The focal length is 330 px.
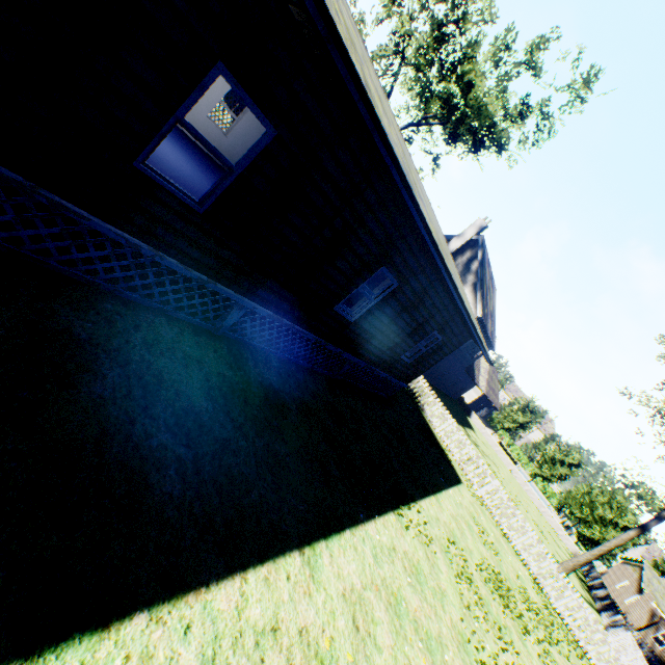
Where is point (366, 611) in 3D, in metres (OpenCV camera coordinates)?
(0.53, 4.38, 5.22)

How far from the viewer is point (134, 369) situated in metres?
4.69

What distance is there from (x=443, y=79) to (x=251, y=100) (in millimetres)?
24448

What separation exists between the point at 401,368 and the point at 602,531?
1570 inches

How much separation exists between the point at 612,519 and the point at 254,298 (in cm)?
4736

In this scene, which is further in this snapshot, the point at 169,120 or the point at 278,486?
the point at 278,486

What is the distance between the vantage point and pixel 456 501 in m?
13.3

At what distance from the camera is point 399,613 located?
5.84 meters

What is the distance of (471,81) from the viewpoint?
23.3 meters

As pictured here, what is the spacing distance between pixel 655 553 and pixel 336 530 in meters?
110

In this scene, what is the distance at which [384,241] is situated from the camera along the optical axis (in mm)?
7195

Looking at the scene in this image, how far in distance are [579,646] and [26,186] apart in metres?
22.4

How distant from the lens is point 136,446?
3.96 meters

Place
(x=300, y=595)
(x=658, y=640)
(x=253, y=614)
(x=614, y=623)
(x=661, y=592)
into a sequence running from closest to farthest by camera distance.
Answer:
(x=253, y=614) → (x=300, y=595) → (x=614, y=623) → (x=661, y=592) → (x=658, y=640)

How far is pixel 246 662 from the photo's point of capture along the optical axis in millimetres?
3387

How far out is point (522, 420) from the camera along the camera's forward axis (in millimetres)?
41906

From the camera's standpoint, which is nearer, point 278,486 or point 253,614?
point 253,614

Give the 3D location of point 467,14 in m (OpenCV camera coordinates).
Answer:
(8.06, -19.07, 19.91)

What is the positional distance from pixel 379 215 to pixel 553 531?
140ft

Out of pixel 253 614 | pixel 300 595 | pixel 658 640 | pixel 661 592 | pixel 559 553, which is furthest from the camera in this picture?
pixel 658 640

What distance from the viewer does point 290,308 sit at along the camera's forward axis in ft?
24.5

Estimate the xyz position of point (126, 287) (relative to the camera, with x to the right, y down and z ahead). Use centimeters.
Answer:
(-335, -73, 541)

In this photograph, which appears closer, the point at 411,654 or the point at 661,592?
the point at 411,654
